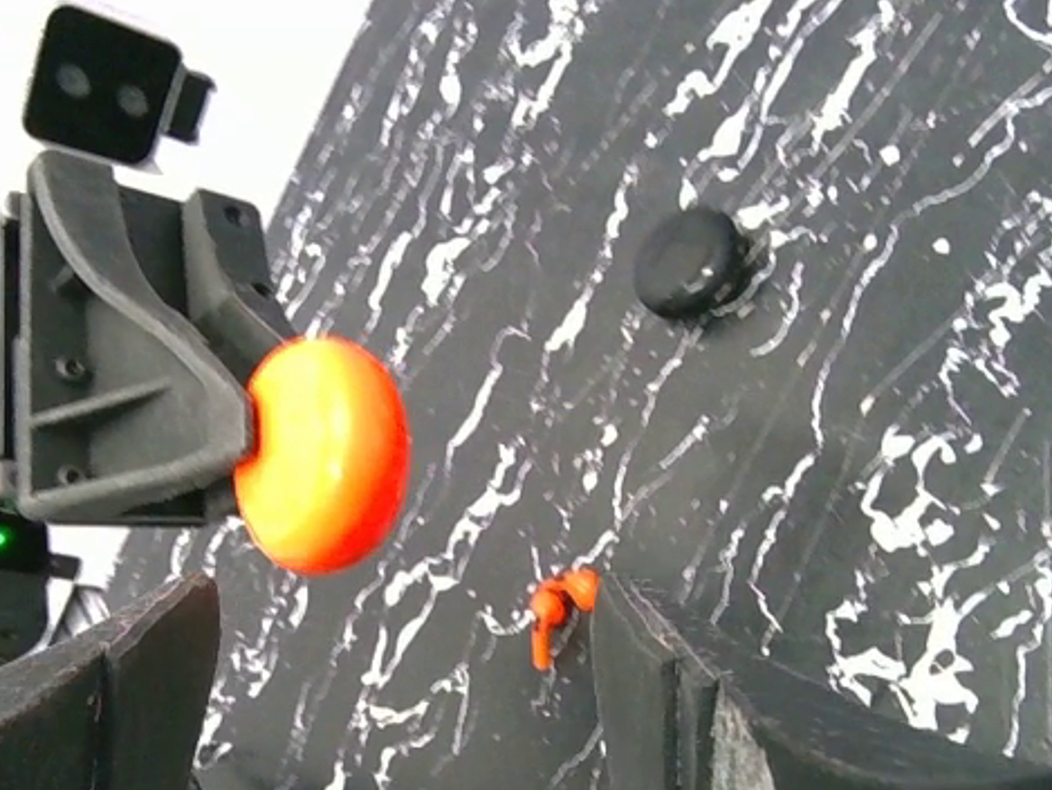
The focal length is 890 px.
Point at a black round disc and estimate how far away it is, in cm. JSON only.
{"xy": [691, 254], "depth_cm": 36.3}
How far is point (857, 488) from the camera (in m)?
0.30
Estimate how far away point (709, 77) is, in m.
0.41
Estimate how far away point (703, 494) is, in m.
0.35
